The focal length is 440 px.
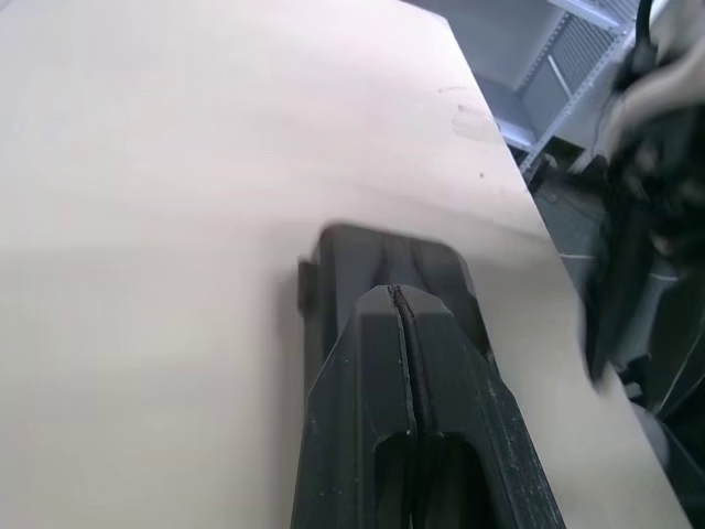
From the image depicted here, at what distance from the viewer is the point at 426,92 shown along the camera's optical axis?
1.317ft

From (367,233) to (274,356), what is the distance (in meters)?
0.073

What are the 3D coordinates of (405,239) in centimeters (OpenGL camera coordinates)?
(2.5, 1.4, -21.6)

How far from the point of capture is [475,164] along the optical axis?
346mm

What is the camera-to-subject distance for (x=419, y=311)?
75 mm

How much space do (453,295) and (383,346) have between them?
14.5 centimetres

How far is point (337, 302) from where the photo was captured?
0.173m

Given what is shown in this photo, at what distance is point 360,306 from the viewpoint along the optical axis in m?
0.078

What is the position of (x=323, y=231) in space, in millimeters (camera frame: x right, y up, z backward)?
(-14, 16, -198)

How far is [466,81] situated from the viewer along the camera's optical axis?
458 mm

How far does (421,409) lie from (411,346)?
0.037ft

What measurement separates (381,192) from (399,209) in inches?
0.66

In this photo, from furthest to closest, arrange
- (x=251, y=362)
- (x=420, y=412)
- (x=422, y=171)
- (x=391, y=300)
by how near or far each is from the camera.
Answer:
1. (x=422, y=171)
2. (x=251, y=362)
3. (x=391, y=300)
4. (x=420, y=412)

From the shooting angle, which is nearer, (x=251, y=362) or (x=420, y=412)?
(x=420, y=412)

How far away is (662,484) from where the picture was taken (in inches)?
8.30

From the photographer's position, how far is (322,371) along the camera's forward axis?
7.0 centimetres

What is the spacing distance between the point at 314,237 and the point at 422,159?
136mm

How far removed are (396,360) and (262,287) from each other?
0.133 metres

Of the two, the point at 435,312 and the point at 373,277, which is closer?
the point at 435,312

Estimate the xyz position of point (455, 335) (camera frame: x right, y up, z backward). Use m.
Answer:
(0.016, -0.011, -0.071)

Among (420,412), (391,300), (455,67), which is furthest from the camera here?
(455,67)

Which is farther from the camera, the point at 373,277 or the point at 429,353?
the point at 373,277

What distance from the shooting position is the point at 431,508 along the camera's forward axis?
0.061 meters
